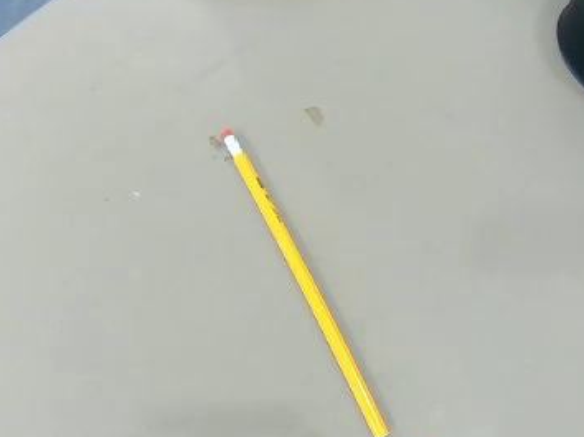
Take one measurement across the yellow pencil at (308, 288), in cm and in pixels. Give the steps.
True size ≈ 18.4 cm
Edges: (228, 130), (383, 436)
Size in pixels = √((383 - 228)² + (436 - 130)²) = 343 px
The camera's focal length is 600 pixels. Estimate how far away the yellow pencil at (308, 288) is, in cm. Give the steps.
Depth = focal length · true size / size in pixels = 600 · 18.4 / 343 = 32.2 cm
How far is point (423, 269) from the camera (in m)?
0.298
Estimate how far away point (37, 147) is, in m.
0.361
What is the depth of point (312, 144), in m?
0.320
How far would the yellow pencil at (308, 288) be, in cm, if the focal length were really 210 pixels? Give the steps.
Depth = focal length · true size / size in pixels = 210 · 18.4 / 343 = 11.3 cm
